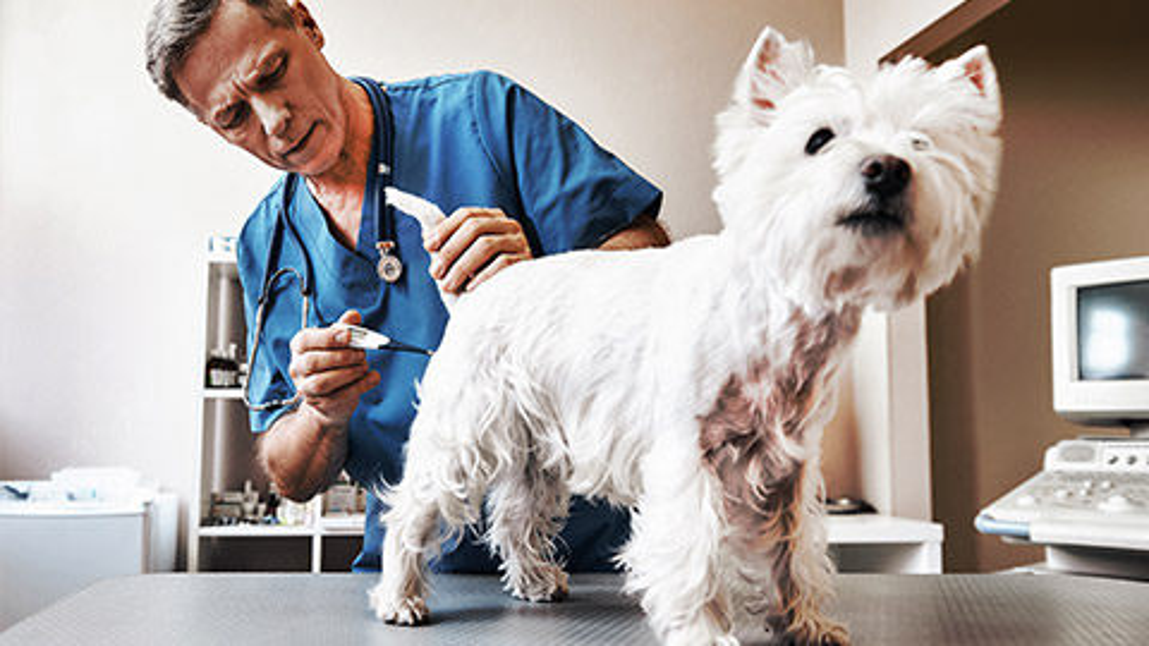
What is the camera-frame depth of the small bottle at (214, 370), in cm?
314.8
